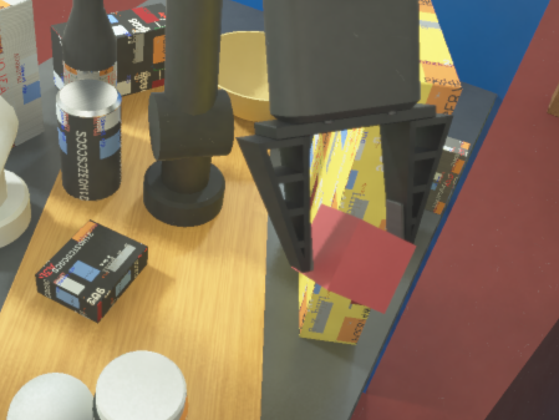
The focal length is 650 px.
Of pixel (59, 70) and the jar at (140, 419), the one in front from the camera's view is the jar at (140, 419).
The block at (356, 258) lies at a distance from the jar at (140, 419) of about 19 centimetres.
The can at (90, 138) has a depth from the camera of 64 centimetres.
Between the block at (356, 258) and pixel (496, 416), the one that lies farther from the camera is pixel (496, 416).
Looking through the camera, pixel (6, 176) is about 66 centimetres away.
